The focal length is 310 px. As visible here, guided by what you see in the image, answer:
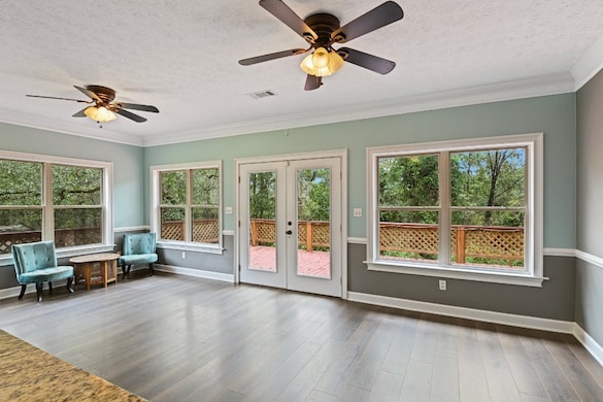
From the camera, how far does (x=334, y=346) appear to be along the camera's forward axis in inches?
116

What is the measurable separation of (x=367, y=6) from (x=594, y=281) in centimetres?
318

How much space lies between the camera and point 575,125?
312cm

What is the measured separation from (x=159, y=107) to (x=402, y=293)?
4182 mm

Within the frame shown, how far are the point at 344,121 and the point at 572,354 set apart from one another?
3565mm

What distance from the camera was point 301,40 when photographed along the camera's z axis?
255 centimetres

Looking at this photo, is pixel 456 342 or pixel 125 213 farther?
pixel 125 213

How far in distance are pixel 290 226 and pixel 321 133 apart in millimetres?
1509

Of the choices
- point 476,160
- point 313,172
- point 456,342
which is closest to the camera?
point 456,342

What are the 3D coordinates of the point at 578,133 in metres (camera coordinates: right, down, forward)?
(2.89, -0.70, 3.07)

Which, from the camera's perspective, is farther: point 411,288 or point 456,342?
point 411,288

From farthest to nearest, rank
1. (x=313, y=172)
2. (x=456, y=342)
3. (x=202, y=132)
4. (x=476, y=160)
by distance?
(x=202, y=132)
(x=313, y=172)
(x=476, y=160)
(x=456, y=342)

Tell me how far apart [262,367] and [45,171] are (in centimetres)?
482

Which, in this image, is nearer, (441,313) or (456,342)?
(456,342)

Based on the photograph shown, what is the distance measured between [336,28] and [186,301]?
389 cm

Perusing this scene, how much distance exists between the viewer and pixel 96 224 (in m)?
5.75

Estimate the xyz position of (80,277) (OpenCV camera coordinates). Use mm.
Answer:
(-3572, 1248, 5095)

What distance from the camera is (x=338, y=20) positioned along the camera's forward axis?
2.20 meters

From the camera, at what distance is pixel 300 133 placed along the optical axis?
4721mm

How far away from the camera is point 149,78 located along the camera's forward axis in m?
3.33

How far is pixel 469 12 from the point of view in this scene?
6.90 feet

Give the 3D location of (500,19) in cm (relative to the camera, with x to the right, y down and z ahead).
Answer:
(145, -132, 217)

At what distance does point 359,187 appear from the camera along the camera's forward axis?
14.0 ft
